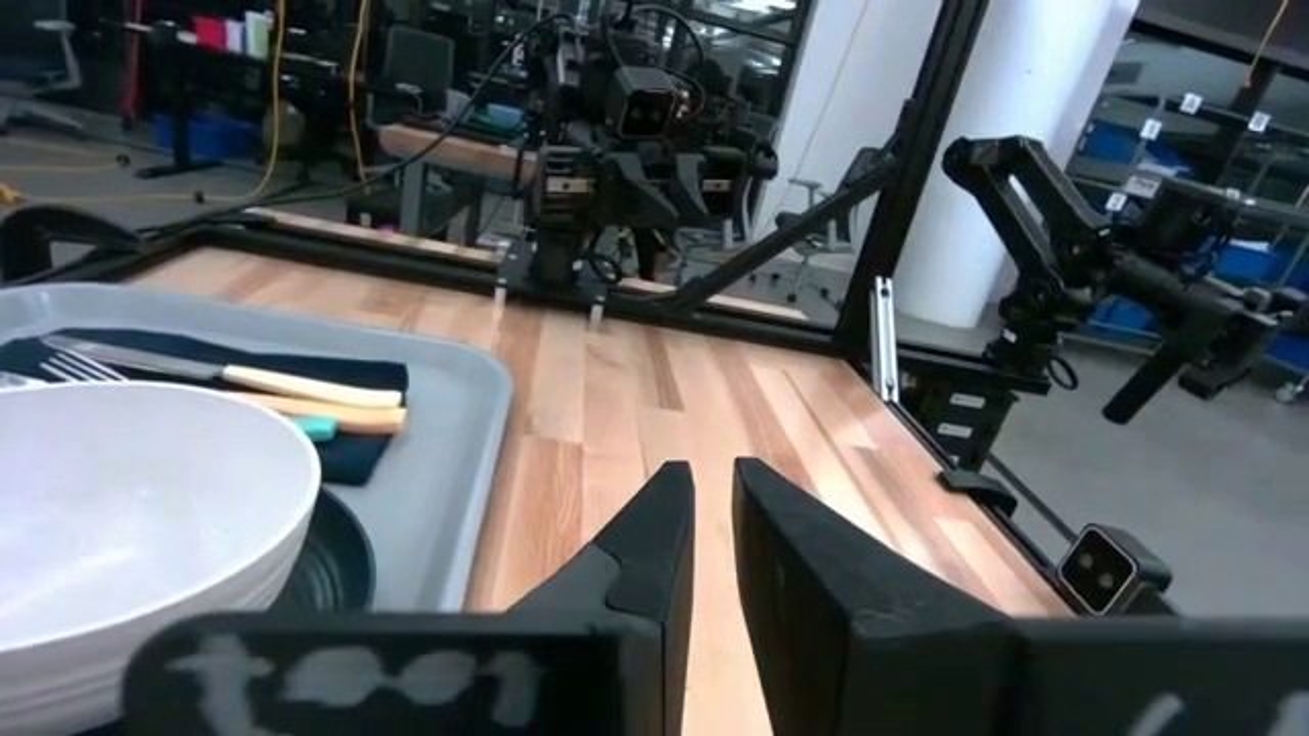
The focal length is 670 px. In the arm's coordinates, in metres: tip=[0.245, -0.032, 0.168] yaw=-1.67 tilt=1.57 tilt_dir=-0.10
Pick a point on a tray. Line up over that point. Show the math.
Tray: at (420, 503)
Going straight down, the gripper lands: below the picture
Error right in the picture ≈ -0.110 m
Error up in the picture ≈ 0.231 m
Picture right, in the arm's axes = (cos(yaw), sin(yaw)) = (cos(-1.67), sin(-1.67)) = (-0.099, -0.995)
Picture up, in the arm's axes = (-sin(yaw), cos(yaw)) = (0.995, -0.099)
Move = error right × picture right + error up × picture up = -0.110 × (-0.099, -0.995) + 0.231 × (0.995, -0.099) = (0.241, 0.087) m
New position = tip + move = (0.245, -0.032) + (0.241, 0.087) = (0.486, 0.055) m
Length of the move = √(0.241² + 0.087²) = 0.256 m
Lined up already (within 0.02 m)? 0.256 ≥ 0.02, so no
